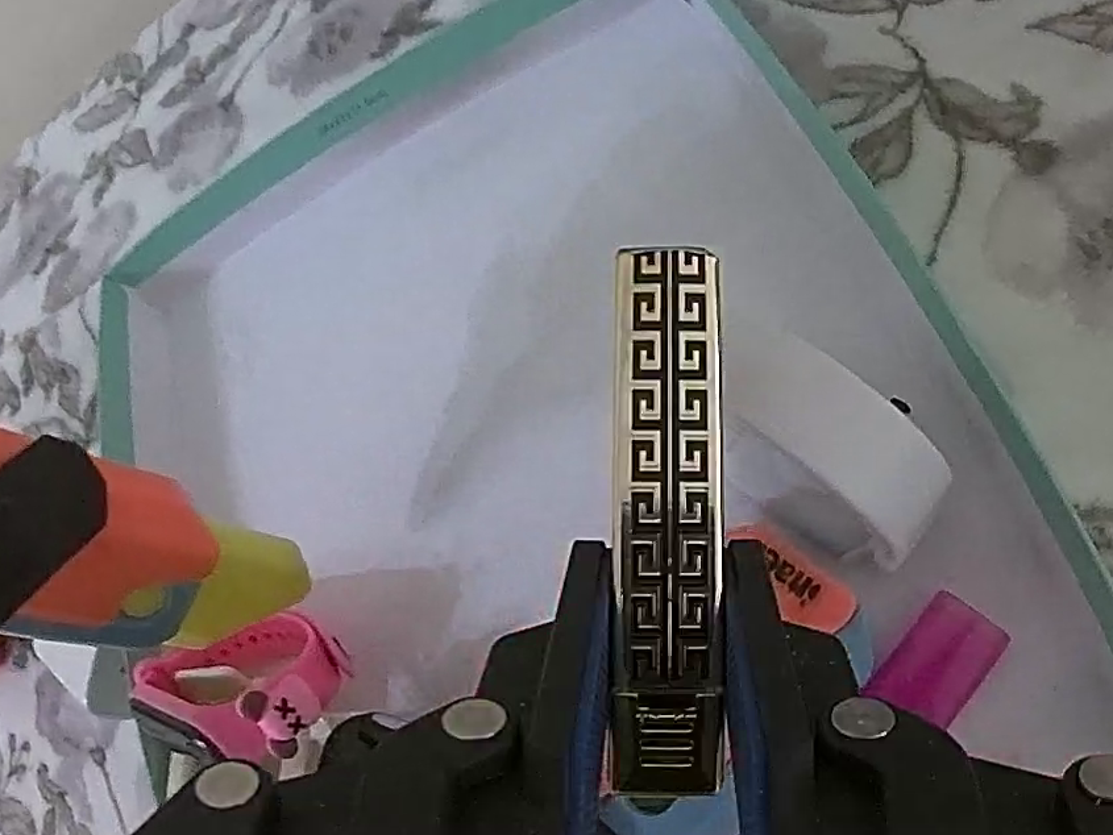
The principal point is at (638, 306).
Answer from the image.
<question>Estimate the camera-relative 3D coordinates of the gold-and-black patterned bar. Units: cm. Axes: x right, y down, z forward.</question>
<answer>[0.2, -0.7, 11.9]</answer>
